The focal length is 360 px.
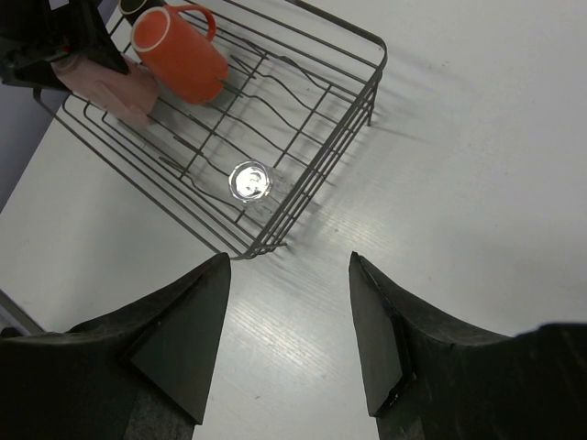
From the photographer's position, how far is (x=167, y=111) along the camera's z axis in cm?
53.6

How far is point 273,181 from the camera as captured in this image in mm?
388

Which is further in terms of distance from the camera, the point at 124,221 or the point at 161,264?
the point at 124,221

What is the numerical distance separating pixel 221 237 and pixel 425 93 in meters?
0.30

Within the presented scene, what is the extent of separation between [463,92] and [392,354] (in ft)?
1.34

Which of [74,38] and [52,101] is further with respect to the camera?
[52,101]

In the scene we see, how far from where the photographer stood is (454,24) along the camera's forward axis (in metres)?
0.43

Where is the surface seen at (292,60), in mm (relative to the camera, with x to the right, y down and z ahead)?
(-12, -216, 489)

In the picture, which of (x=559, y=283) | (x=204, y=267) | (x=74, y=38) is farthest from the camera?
(x=74, y=38)

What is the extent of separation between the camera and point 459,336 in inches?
2.55

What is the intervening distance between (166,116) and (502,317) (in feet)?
1.65

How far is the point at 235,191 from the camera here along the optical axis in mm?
385

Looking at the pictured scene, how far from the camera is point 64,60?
409 mm

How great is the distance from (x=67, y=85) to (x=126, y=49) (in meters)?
0.20

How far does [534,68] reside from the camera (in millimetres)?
388

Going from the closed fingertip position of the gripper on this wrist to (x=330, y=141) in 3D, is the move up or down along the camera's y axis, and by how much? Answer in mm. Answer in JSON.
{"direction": "up", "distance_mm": 90}

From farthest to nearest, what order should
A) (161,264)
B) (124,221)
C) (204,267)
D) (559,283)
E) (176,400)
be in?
(124,221) > (161,264) > (559,283) > (204,267) > (176,400)

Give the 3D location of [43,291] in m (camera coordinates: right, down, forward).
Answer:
(-0.394, 0.113, 0.545)

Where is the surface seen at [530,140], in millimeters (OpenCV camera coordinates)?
(241, -81, 375)

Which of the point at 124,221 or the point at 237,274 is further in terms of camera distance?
the point at 124,221

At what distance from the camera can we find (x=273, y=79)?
1.607ft

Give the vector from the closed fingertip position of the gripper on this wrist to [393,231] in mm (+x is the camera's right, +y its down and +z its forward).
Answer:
(108, -4, 250)

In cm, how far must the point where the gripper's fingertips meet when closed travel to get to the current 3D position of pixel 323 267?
27.1

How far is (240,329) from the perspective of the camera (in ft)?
1.41

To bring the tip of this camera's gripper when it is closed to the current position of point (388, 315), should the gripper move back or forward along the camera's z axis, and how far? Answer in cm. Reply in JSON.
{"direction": "back", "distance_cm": 6.7}

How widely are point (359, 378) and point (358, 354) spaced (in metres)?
0.02

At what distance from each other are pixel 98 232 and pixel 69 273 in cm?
7.7
